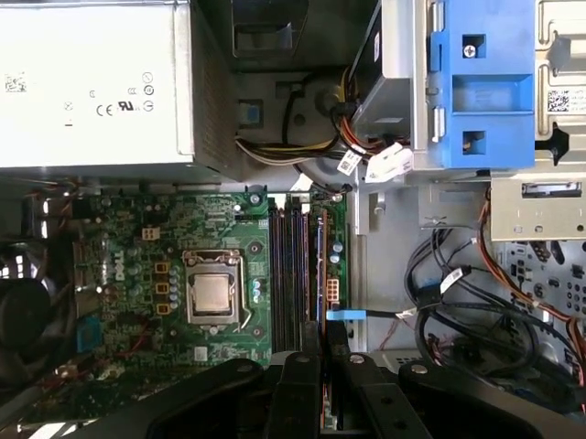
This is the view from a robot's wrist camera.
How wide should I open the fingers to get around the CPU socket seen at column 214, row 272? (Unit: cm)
5.0 cm
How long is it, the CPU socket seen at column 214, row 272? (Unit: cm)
7.0 cm
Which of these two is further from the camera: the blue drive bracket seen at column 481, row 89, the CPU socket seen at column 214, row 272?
The CPU socket
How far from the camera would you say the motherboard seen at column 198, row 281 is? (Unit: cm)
31.7 cm
